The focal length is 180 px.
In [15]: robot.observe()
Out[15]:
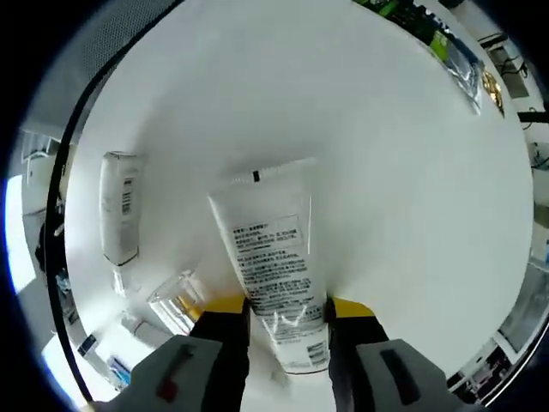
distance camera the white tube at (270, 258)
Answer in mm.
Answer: 88 mm
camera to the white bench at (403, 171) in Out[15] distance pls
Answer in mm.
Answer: 95 mm
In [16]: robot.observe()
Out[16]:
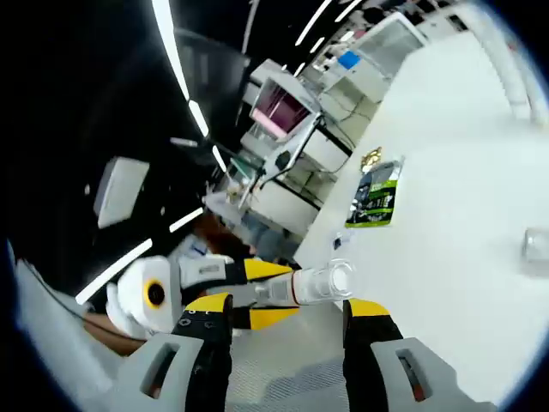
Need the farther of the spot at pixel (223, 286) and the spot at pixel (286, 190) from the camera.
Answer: the spot at pixel (286, 190)
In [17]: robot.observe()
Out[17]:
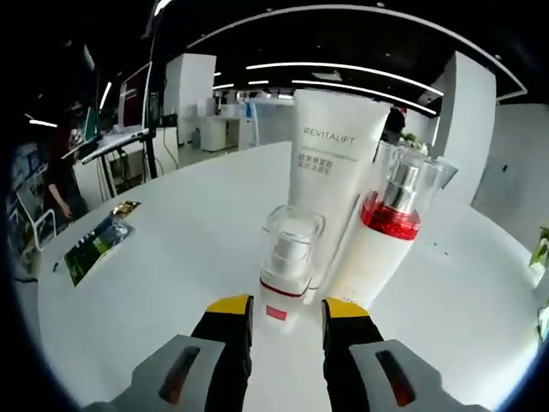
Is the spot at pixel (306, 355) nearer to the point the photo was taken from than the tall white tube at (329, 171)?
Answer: no
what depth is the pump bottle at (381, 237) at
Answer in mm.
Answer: 92 mm
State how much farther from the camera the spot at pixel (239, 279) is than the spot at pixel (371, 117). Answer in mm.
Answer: 108 mm
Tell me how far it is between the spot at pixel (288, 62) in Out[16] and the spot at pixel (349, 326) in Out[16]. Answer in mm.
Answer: 5953 mm
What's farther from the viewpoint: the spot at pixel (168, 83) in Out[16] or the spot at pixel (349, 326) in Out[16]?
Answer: the spot at pixel (168, 83) in Out[16]
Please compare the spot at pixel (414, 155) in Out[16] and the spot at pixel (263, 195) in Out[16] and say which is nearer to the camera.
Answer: the spot at pixel (414, 155) in Out[16]
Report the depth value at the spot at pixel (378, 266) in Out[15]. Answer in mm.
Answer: 111 mm
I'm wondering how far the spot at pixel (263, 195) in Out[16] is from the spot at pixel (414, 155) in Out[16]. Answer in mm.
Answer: 1520 mm
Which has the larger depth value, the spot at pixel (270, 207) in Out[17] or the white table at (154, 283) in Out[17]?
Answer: the spot at pixel (270, 207) in Out[17]
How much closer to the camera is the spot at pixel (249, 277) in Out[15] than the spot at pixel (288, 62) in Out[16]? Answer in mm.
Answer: 3847 mm
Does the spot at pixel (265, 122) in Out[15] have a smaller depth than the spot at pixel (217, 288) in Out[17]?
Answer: yes
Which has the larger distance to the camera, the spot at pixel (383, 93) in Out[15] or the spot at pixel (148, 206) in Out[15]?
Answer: the spot at pixel (148, 206) in Out[15]
